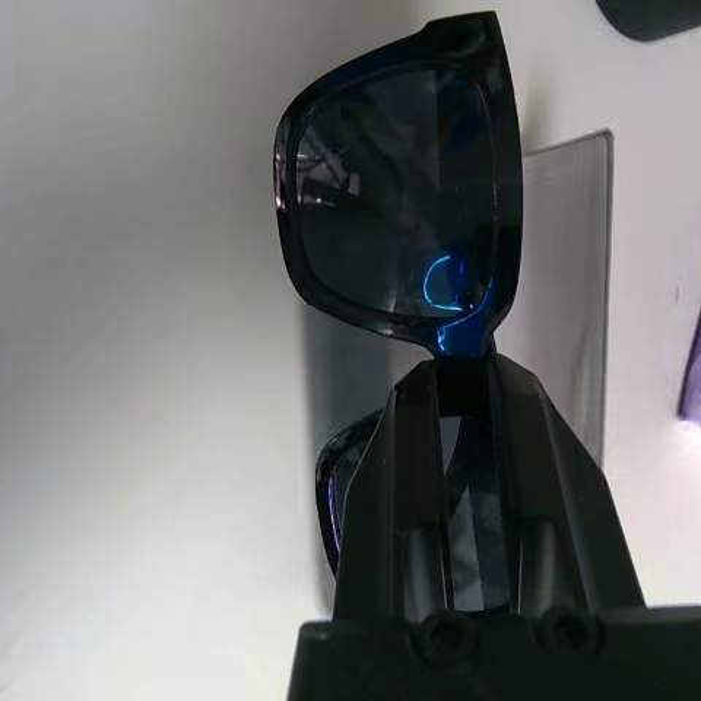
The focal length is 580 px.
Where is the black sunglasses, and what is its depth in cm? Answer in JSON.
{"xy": [395, 184], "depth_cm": 11.8}
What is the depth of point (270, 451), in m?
0.191
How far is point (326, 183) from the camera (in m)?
0.120
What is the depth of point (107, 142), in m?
0.158
